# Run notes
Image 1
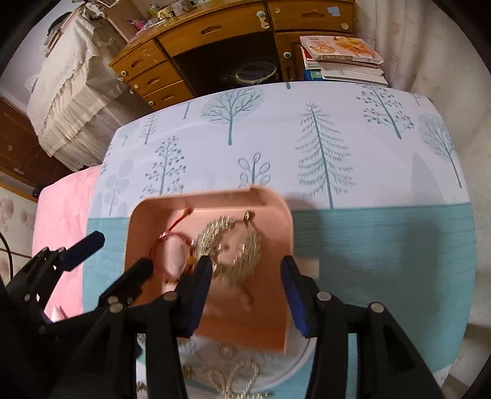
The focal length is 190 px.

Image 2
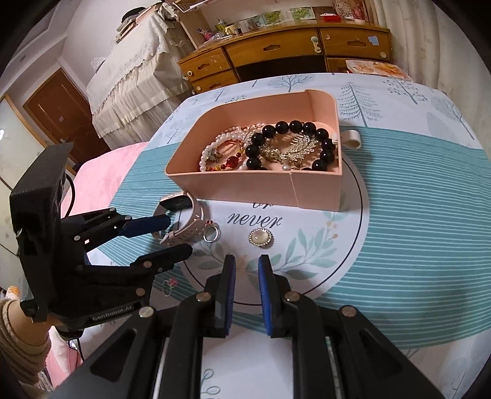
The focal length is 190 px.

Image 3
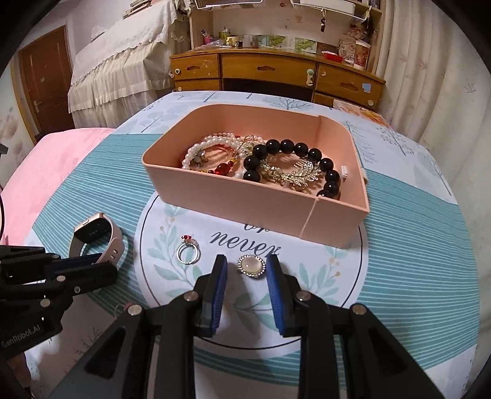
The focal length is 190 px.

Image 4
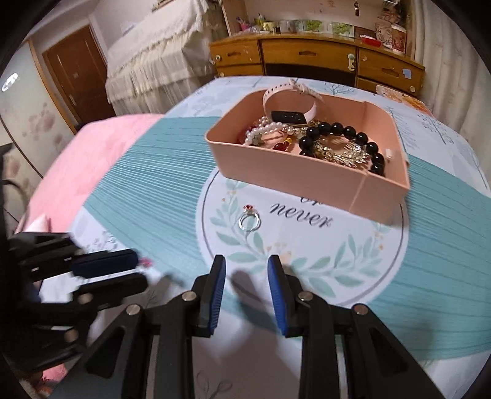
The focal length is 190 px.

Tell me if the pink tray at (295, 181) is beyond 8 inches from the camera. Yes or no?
No.
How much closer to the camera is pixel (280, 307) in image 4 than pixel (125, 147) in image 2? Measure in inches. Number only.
29.1
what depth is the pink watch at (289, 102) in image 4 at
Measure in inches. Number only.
8.2
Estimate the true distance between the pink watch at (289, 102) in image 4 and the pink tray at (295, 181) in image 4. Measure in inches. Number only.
5.2
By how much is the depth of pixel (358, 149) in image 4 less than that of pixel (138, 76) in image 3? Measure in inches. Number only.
25.5
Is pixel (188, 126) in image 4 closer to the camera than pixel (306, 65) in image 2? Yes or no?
Yes.
